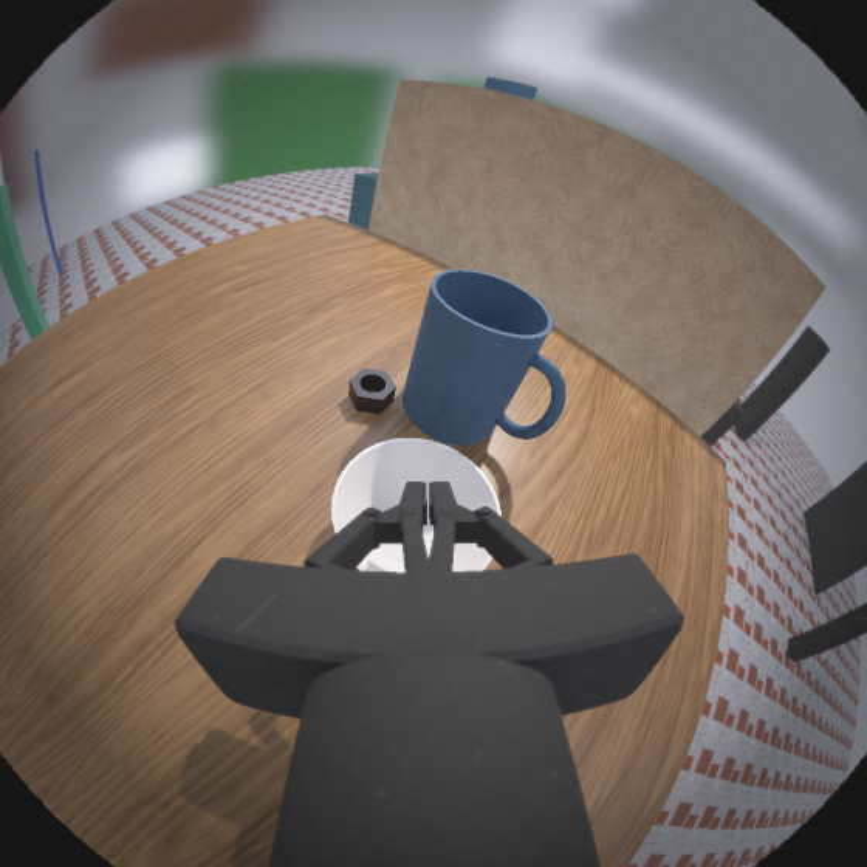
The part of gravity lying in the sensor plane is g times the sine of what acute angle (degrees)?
40°
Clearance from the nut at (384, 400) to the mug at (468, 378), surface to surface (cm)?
0.8 cm
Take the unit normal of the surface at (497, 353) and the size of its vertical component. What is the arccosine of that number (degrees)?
90°
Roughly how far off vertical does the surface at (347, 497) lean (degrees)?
32°
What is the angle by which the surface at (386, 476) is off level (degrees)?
55°
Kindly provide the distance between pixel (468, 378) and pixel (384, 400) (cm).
7.4 cm
